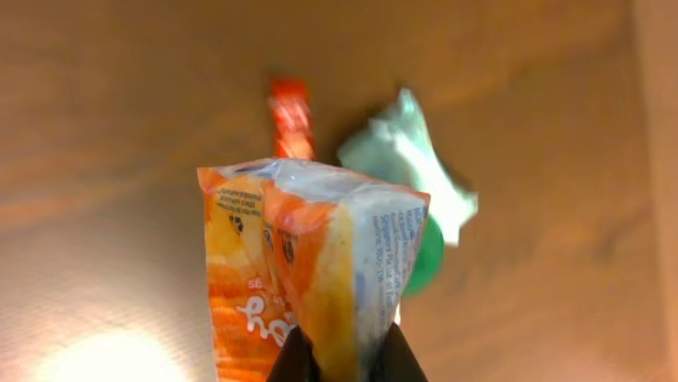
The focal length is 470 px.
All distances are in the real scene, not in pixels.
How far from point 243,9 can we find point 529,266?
0.367 meters

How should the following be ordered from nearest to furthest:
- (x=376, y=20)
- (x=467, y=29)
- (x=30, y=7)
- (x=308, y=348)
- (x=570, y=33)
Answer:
(x=308, y=348) → (x=30, y=7) → (x=376, y=20) → (x=467, y=29) → (x=570, y=33)

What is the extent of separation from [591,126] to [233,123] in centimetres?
37.0

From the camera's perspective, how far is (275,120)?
36.8 cm

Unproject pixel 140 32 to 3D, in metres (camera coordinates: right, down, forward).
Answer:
(-0.140, -0.113, 0.328)

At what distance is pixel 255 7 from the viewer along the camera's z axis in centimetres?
35.4

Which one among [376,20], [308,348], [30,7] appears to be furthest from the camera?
[376,20]

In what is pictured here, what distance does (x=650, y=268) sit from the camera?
21.49 inches

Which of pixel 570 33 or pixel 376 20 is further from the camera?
pixel 570 33

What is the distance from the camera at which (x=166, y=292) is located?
0.353m

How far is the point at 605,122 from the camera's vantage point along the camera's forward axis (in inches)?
19.44

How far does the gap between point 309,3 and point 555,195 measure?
311 mm

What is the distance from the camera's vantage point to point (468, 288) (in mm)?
453

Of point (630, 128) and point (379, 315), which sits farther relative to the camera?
point (630, 128)

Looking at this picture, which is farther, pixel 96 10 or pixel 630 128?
pixel 630 128

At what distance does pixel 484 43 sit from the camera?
1.408 feet

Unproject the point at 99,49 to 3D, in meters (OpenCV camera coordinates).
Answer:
(-0.166, -0.098, 0.320)

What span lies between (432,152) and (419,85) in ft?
0.231

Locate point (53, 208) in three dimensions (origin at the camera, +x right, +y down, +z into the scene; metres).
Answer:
(-0.199, 0.012, 0.320)

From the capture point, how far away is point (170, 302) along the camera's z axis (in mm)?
355

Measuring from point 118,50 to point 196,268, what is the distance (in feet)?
0.552

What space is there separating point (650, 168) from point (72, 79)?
22.78 inches

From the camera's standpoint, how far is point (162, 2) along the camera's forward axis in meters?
0.330
